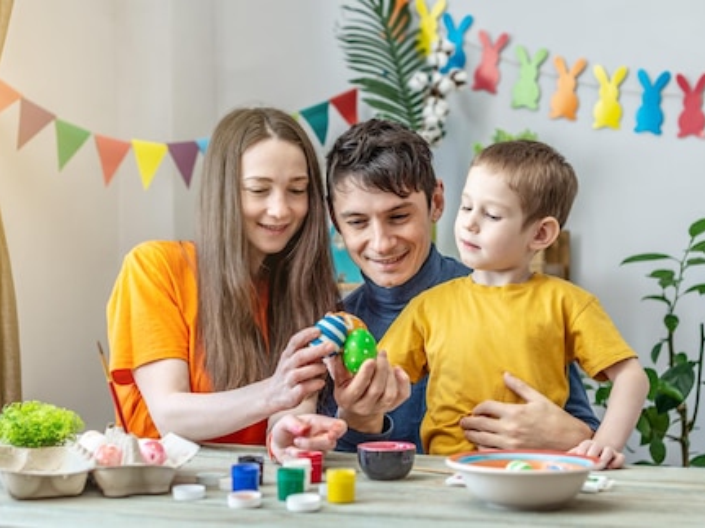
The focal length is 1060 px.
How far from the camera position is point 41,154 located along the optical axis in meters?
3.27

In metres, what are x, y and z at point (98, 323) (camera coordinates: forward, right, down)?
(3.57, -0.86, 0.20)

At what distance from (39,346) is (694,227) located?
2.01 m

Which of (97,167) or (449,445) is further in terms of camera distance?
(97,167)

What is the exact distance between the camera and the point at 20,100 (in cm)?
309

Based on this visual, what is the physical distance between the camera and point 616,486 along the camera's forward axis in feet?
4.75

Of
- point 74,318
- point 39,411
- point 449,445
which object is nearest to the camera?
point 39,411

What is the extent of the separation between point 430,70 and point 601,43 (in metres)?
0.58

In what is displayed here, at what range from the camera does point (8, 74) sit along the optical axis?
3.13m

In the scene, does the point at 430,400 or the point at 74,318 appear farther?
the point at 74,318

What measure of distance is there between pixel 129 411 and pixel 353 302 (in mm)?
513

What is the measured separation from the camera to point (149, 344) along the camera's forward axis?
192 cm

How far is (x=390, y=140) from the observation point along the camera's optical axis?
6.86ft

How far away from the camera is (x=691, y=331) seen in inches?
138

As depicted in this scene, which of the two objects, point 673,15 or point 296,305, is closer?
point 296,305

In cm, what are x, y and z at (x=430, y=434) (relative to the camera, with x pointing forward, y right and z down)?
(184, 13, 29)

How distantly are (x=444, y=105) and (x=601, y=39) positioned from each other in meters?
0.57

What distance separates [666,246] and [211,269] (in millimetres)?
1978

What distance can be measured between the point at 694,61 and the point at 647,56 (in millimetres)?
150

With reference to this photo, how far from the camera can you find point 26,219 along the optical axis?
3213 mm

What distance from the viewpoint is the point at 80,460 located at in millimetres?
1449

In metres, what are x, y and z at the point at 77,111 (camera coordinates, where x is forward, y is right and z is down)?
(3.47, -0.90, -0.50)

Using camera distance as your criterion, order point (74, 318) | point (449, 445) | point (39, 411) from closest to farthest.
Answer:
point (39, 411), point (449, 445), point (74, 318)
